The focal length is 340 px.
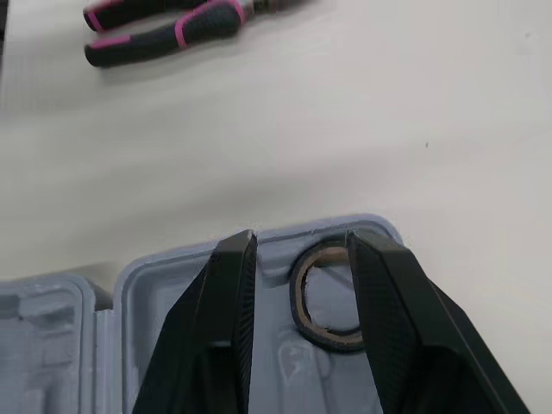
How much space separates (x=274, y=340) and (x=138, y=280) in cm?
6.2

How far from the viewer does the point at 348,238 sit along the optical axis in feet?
0.33

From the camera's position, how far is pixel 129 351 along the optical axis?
0.435 feet

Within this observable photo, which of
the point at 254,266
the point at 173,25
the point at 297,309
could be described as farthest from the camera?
the point at 173,25

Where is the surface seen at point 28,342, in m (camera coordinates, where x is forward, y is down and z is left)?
(0.147, 0.058, 0.108)

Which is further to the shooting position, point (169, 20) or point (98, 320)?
point (169, 20)

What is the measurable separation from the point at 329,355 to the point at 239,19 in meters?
0.20

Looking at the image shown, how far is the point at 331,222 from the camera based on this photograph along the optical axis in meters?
0.14

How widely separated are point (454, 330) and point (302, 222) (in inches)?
4.38

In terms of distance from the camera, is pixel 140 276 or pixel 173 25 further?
pixel 173 25

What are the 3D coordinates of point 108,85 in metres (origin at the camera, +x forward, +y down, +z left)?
(0.220, -0.081, 0.110)

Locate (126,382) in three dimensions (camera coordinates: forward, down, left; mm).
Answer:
(129, 66, 58)

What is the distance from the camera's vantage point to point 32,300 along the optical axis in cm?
14.6

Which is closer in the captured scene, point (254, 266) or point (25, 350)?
point (254, 266)

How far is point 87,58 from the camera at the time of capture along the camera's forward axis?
0.686ft

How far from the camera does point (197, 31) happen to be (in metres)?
0.20

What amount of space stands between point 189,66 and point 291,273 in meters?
0.15

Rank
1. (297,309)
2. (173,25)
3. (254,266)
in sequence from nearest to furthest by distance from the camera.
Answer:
(254,266), (297,309), (173,25)

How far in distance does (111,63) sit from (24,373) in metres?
0.18

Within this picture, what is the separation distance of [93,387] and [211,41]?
0.659 ft

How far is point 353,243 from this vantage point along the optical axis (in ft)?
0.30

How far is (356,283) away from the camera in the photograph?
0.09 meters

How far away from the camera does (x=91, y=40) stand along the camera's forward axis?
0.23 meters
